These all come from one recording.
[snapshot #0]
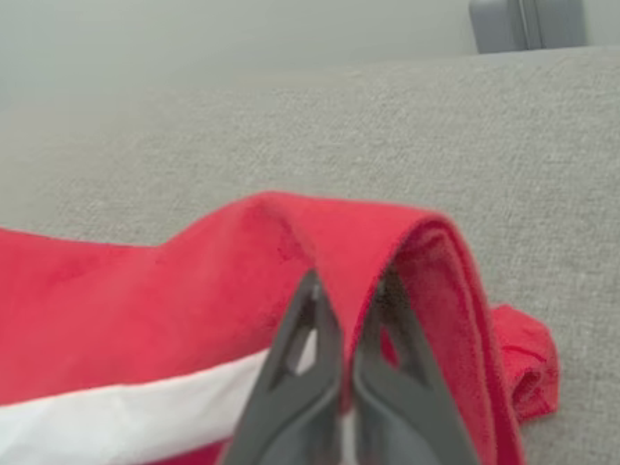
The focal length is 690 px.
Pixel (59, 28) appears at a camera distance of 952 millimeters.
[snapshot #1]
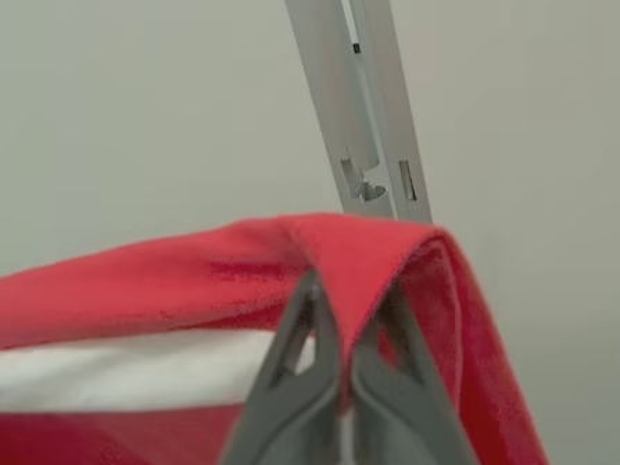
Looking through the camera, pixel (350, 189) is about 549 millimeters away.
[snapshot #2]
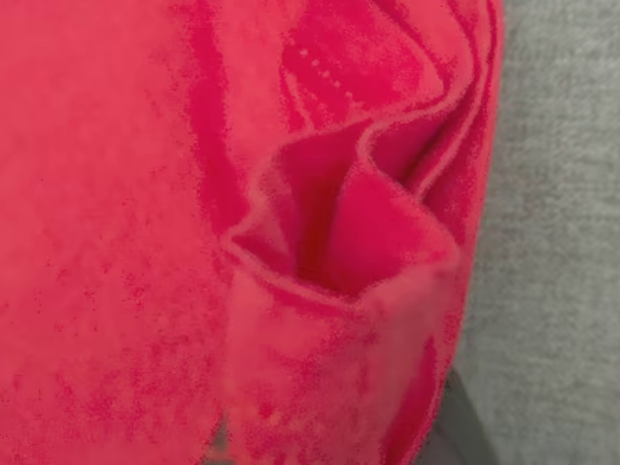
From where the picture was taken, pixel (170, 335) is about 108 millimeters away.
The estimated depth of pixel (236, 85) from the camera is 118 millimeters.
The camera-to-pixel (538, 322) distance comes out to 98 millimeters.
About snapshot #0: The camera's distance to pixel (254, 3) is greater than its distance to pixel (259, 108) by 379 millimeters.
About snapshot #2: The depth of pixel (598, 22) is 106 millimeters.
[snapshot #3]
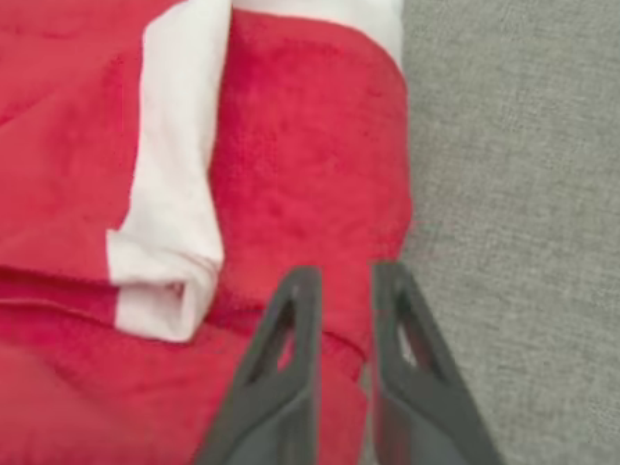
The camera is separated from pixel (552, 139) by 195 millimeters.
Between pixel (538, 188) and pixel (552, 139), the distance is 18 millimeters.
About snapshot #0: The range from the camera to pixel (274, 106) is 407 millimeters.
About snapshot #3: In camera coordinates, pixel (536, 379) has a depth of 157 millimeters.
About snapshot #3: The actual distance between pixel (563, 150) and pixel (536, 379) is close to 70 millimeters.
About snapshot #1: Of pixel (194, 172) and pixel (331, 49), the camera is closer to pixel (331, 49).
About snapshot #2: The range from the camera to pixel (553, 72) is 106 millimeters.
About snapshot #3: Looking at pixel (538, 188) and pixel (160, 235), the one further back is pixel (538, 188).
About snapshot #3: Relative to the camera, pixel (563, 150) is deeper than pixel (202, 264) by 58 millimeters.
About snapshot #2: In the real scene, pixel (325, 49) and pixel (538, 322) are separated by 53 millimeters, point to point.
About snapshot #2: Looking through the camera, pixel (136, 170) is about 118 millimeters away.
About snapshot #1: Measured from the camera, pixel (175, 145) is 602 millimeters away.
